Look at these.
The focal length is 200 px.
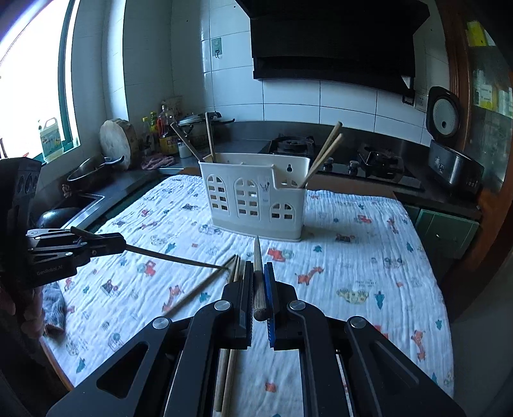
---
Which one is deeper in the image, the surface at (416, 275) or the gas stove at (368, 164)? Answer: the gas stove at (368, 164)
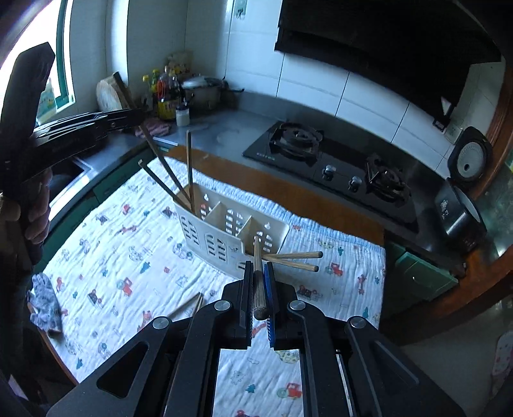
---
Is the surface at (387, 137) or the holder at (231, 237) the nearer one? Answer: the holder at (231, 237)
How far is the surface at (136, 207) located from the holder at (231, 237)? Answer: about 0.349 metres
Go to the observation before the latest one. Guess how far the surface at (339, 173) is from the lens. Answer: about 0.683 metres
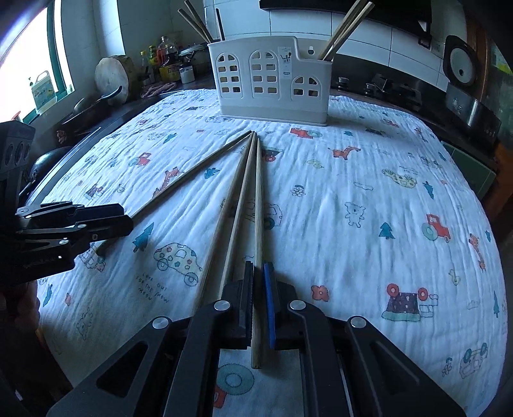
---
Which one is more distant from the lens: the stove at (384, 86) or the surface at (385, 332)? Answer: the stove at (384, 86)
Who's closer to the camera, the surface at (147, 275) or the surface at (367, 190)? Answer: the surface at (147, 275)
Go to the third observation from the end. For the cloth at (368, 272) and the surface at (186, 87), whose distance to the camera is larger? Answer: the surface at (186, 87)
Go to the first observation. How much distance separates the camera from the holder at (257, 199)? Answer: about 0.335 metres
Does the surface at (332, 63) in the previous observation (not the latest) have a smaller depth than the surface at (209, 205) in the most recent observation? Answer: nope
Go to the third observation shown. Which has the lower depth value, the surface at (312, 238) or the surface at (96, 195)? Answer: the surface at (312, 238)
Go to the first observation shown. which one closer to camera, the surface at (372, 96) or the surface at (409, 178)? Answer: the surface at (409, 178)
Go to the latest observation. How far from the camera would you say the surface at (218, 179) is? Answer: about 0.197 metres
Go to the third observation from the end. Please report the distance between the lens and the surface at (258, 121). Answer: about 1.076 metres
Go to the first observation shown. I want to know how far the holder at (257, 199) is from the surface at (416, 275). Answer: about 0.329 metres
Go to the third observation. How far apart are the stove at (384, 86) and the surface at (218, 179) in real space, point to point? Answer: about 0.828 metres
